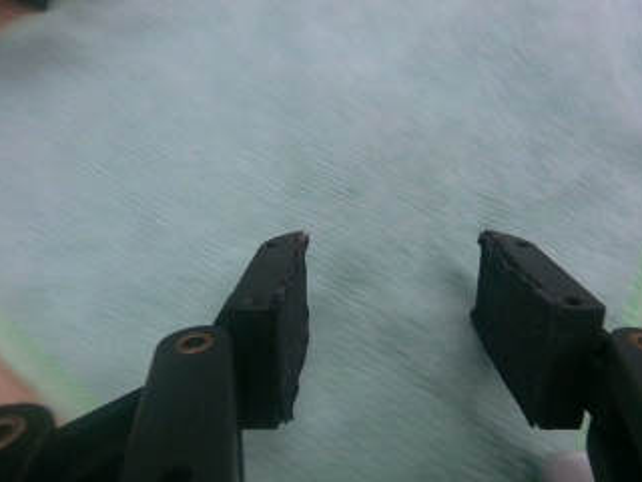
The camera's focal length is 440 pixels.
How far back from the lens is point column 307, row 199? 0.13 metres
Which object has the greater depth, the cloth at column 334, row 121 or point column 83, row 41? Point column 83, row 41
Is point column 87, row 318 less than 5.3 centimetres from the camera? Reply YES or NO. NO
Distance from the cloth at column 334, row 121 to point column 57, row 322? 0.10 metres
